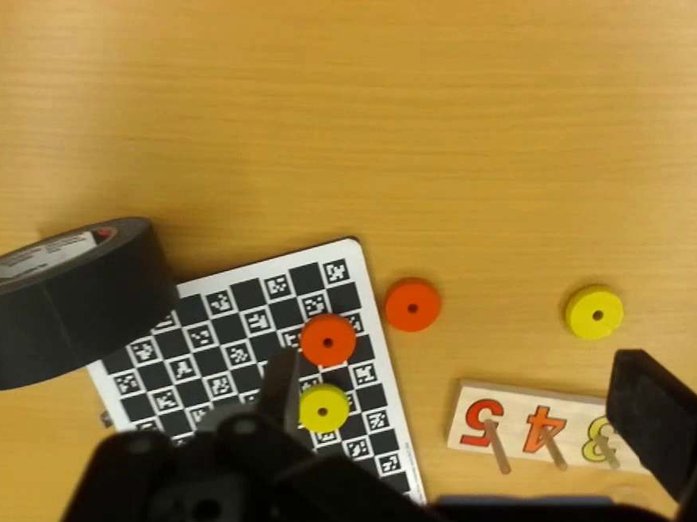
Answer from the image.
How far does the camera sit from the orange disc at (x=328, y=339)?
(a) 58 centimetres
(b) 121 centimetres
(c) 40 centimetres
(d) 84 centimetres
c
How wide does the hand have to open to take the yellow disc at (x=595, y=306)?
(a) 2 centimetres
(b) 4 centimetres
b
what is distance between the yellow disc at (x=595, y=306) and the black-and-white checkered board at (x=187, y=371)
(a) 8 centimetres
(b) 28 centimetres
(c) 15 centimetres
b
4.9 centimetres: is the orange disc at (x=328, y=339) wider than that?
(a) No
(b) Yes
a
